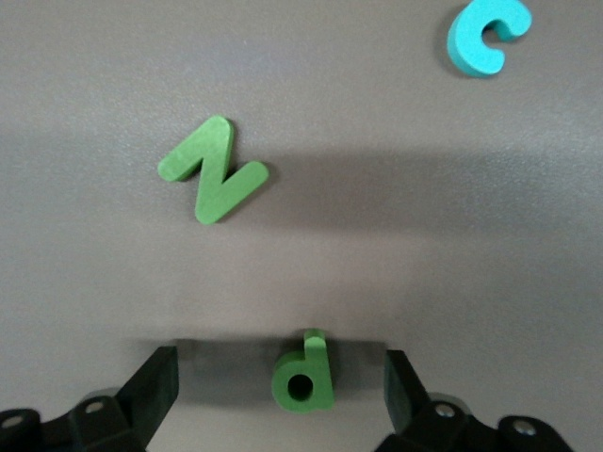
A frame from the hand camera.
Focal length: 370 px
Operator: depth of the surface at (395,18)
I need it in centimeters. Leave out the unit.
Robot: 12.8
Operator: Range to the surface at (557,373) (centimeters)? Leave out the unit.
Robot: 15.0
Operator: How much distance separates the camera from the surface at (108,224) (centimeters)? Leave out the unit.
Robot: 14.2
